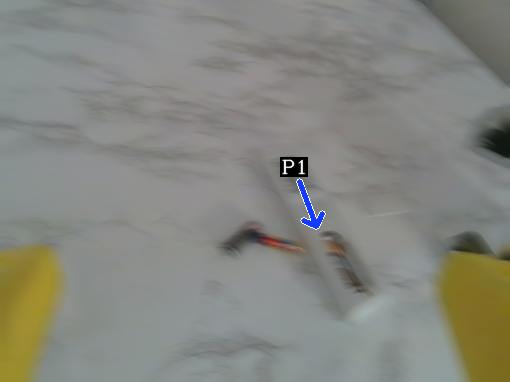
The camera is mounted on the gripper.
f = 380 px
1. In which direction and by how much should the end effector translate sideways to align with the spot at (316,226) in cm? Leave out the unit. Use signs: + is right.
6.1
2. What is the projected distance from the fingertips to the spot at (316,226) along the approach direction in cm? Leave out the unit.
20.4
